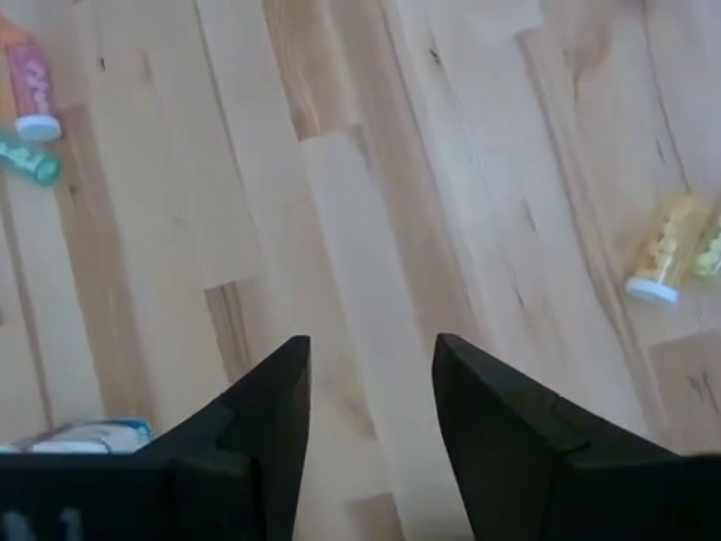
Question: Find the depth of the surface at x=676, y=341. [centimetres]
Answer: 31.2 centimetres

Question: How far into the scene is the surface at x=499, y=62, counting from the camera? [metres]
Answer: 0.324 metres

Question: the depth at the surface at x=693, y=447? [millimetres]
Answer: 308 millimetres

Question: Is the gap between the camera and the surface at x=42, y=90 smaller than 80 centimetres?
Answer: yes

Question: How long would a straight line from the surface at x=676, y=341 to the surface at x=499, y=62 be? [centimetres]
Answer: 20.8 centimetres

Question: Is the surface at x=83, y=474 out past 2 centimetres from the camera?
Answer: yes

